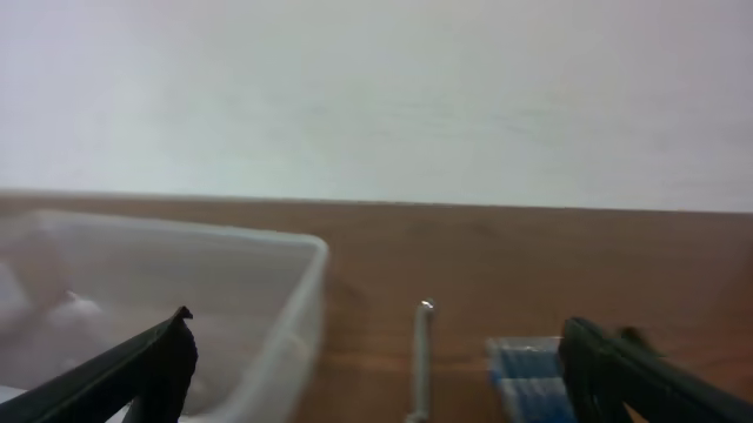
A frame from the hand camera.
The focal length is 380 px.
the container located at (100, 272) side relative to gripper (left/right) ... Left.
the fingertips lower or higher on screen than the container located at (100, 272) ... Lower.
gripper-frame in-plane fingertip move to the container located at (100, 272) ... 28.5 cm to the left and 15.1 cm down.
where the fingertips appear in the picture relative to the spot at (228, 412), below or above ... Above.
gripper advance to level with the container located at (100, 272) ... 25.7 cm.
